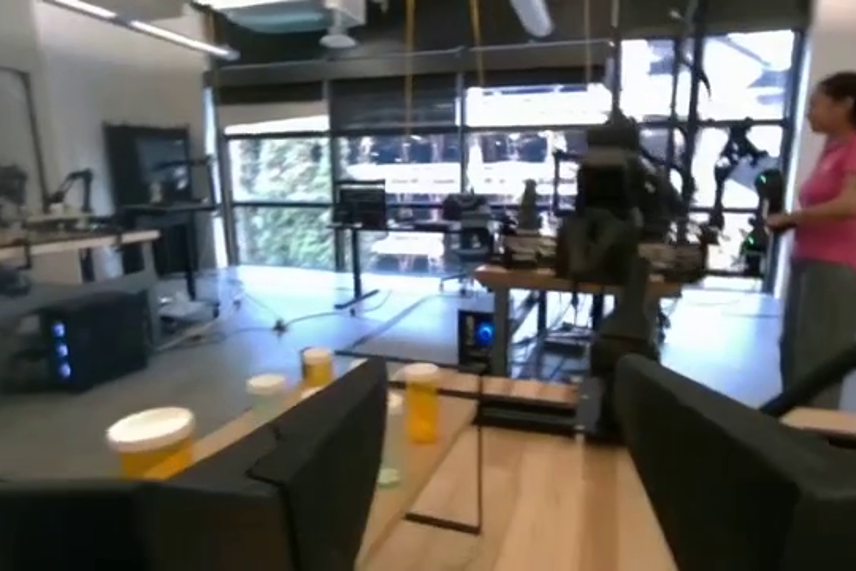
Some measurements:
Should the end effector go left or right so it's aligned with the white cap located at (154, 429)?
To bring the tool in line with the white cap located at (154, 429), nudge it left.
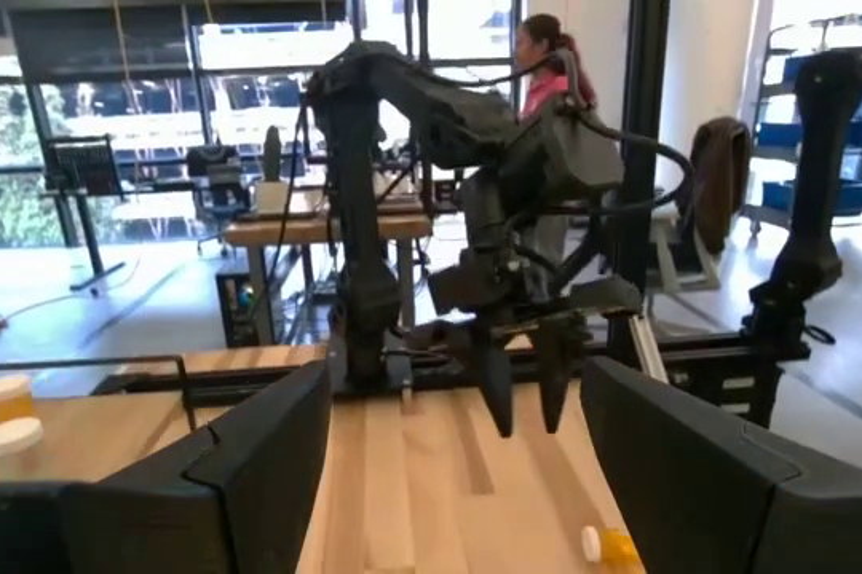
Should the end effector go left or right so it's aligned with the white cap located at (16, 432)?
To bring the tool in line with the white cap located at (16, 432), nudge it left.
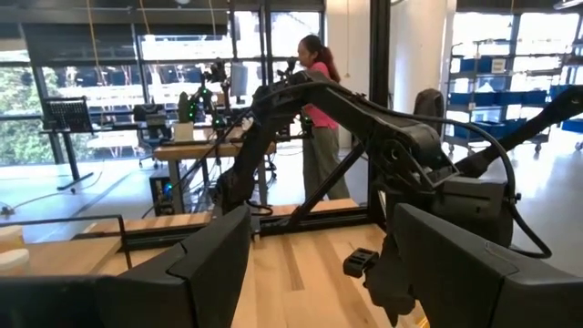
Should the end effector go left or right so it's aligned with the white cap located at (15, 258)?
To bring the tool in line with the white cap located at (15, 258), nudge it left.
